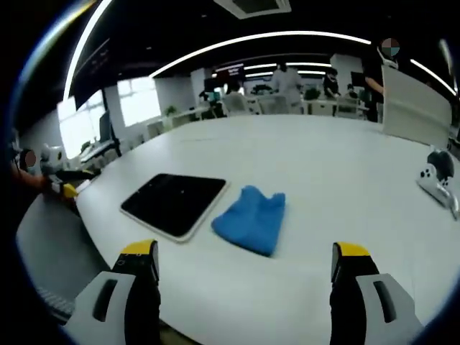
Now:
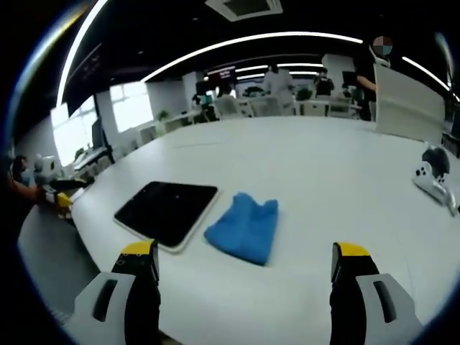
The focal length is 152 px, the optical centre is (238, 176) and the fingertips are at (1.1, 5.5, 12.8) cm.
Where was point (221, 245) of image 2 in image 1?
[228, 235]
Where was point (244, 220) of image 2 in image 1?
[252, 212]
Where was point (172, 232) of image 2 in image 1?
[179, 222]
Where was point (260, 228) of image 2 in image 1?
[267, 220]
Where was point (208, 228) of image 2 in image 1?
[216, 219]
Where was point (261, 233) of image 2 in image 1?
[269, 224]
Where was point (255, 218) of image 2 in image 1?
[263, 210]
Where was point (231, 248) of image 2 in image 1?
[238, 238]
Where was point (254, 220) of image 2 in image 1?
[262, 212]
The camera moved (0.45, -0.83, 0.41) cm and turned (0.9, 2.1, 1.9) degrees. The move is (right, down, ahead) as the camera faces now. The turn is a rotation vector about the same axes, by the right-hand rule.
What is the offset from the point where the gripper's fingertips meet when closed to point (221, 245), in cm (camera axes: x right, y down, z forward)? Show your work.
In image 1: (228, 235)
Lens distortion: small
With the camera's turn undone = (228, 235) rotated by (-0.9, -2.1, -1.9) degrees = (224, 238)
Parallax in y = 238 - 245 = -7 px, too small to triangulate
Depth by eye ≈ 17.9 cm
Right of the camera ≈ -2.2 cm
Down from the camera ≈ 8.9 cm
Offset = (right, down, depth) - fingertips = (-2.2, 8.9, 17.9) - (1.1, 5.5, 12.8) = (-3.3, 3.4, 5.1) cm
Between the fingers? no
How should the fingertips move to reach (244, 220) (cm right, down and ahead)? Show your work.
In image 1: (252, 212)
Lens distortion: small
With the camera's turn undone = (252, 212) rotated by (-0.9, -2.1, -1.9) degrees = (248, 214)
Parallax in y = 214 - 220 = -6 px, too small to triangulate
Depth by eye ≈ 20.7 cm
Right of the camera ≈ 0.9 cm
Down from the camera ≈ 6.2 cm
Offset = (right, down, depth) - fingertips = (0.9, 6.2, 20.7) - (1.1, 5.5, 12.8) = (-0.2, 0.7, 7.9) cm
Between the fingers? no
